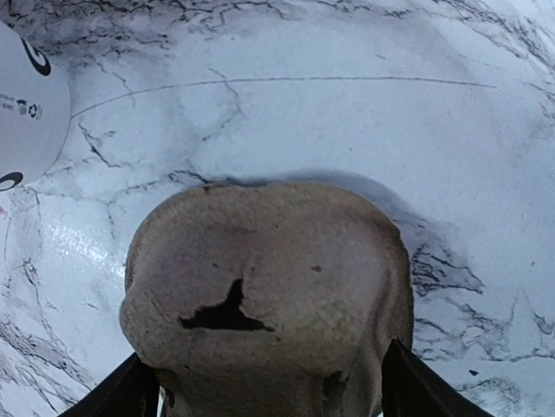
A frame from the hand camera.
Query: depth of the spot at (133,163)
Result: 0.116 meters
Query: Could you work out the distance between the spot at (229,73) and the spot at (398,387)?
Result: 0.120 meters
Query: Between the spot at (38,209) and the spot at (398,387), which is further from where the shot was taken?
Result: The spot at (38,209)
Query: Tell me the distance between the camera and the spot at (229,73).
Result: 0.114 meters
